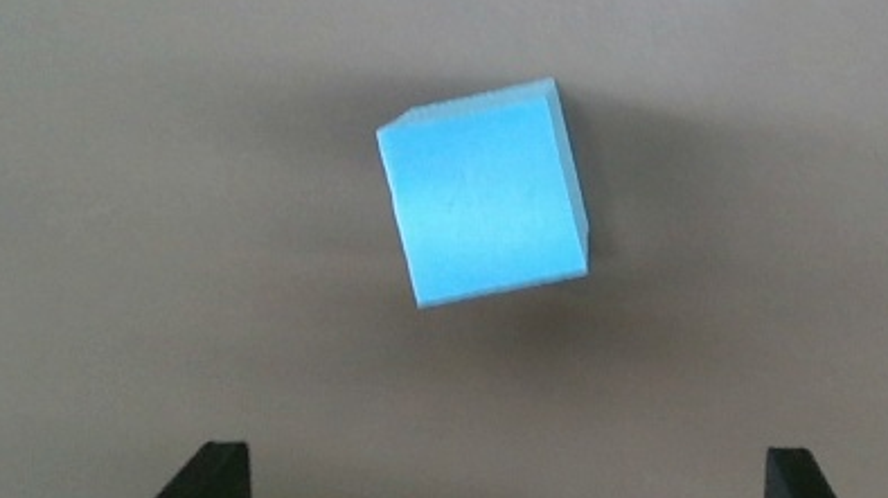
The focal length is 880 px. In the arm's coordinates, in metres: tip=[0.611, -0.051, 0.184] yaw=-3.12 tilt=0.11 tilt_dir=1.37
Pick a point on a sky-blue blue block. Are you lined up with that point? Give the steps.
Sky-blue blue block: at (492, 215)
Spot straight below the gripper: (544, 243)
Gap right in the picture ≈ -0.018 m
Gap up in the picture ≈ 0.009 m
Picture right, in the arm's axes = (cos(yaw), sin(yaw)) = (cos(-3.12), sin(-3.12)) = (-1.000, -0.022)
Picture up, in the arm's axes = (-sin(yaw), cos(yaw)) = (0.022, -1.000)
Move = gap right × picture right + gap up × picture up = -0.018 × (-1.000, -0.022) + 0.009 × (0.022, -1.000) = (0.018, -0.009) m
New position = tip + move = (0.611, -0.051) + (0.018, -0.009) = (0.629, -0.060) m
Distance to move = √(0.018² + (-0.009)²) = 0.02012 m
Lined up (within 0.02 m)? 0.02012 ≥ 0.02, so no
